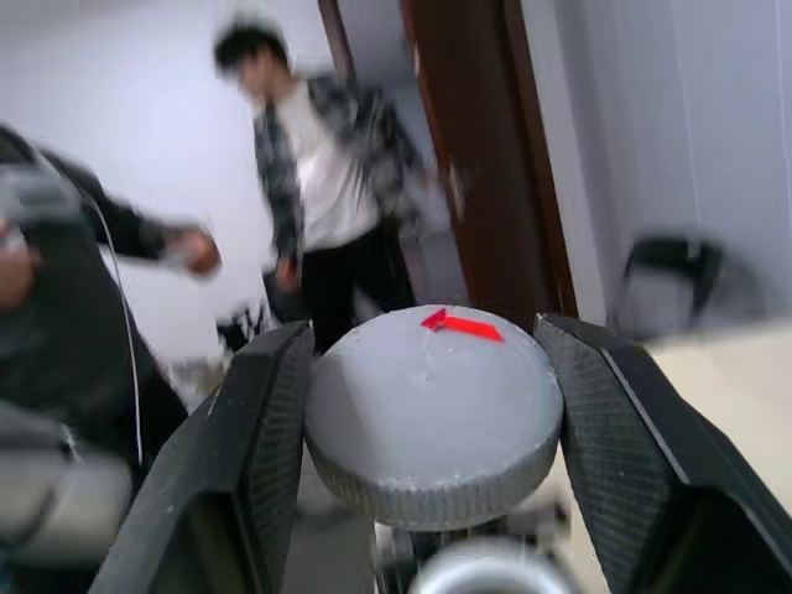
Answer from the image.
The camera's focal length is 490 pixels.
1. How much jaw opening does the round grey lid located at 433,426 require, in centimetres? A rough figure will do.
My estimate is 4 centimetres.
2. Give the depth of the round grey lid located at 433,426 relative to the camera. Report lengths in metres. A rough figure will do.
0.08 metres from the camera.
